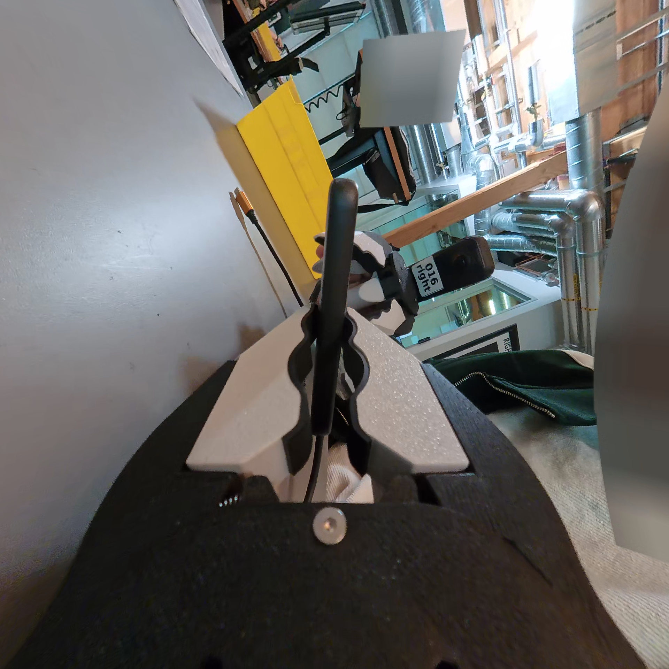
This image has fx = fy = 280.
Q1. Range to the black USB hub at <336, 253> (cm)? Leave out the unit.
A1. 10.8

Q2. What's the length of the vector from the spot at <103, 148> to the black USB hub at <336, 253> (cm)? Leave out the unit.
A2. 13.8

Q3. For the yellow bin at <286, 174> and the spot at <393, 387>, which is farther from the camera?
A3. yellow bin at <286, 174>

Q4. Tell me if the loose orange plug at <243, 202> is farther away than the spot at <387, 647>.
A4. yes

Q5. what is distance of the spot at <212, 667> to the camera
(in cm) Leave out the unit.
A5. 3.8

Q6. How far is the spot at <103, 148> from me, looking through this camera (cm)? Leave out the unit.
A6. 14.3

